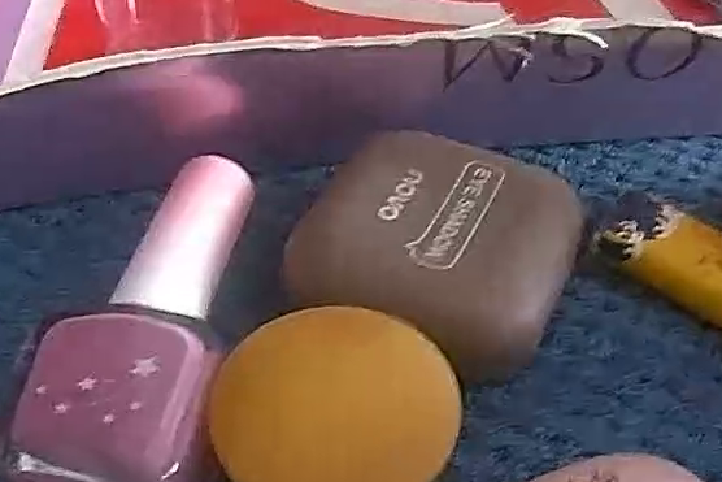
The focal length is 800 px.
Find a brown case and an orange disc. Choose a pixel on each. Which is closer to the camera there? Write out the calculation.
Brown case: pixel (434, 247), depth ~ 13.5 cm
Orange disc: pixel (336, 435), depth ~ 11.1 cm
Depths: 11.1 < 13.5
Answer: orange disc
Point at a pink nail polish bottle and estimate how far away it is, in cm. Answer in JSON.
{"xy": [109, 409], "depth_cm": 10.8}
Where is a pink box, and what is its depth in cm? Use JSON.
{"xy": [330, 98], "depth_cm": 14.9}
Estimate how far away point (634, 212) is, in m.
0.159
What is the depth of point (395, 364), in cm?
11.9
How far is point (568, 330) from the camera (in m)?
0.148
